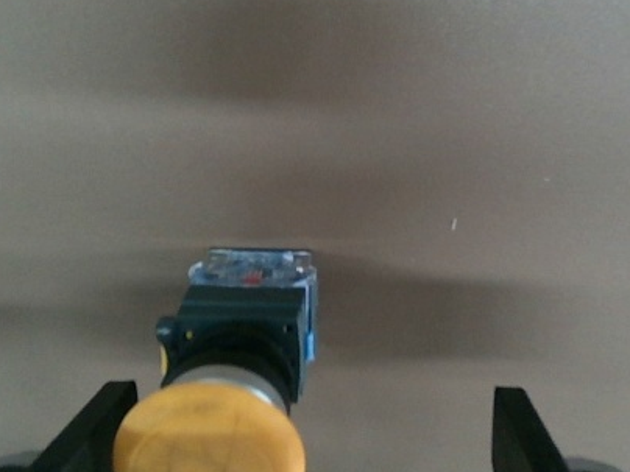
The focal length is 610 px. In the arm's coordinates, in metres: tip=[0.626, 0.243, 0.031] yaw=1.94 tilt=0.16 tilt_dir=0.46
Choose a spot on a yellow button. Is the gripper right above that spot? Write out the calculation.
Yellow button: at (212, 466)
Where the gripper would land: (325, 332)
Gap right in the image ≈ -0.019 m
Gap up in the image ≈ 0.016 m, ignoring height (the point only appears below the landing spot because of the viewpoint)
Image right, in the arm's axes = (cos(yaw), sin(yaw)) = (cos(1.94), sin(1.94)) = (-0.361, 0.933)
Image up, in the arm's axes = (-sin(yaw), cos(yaw)) = (-0.933, -0.361)
Move = gap right × image right + gap up × image up = -0.019 × (-0.361, 0.933) + 0.016 × (-0.933, -0.361) = (-0.008, -0.024) m
New position = tip + move = (0.626, 0.243) + (-0.008, -0.024) = (0.618, 0.219) m
Distance to move = √((-0.008)² + (-0.024)²) = 0.025 m
Lined up (within 0.02 m)? 0.025 ≥ 0.02, so no
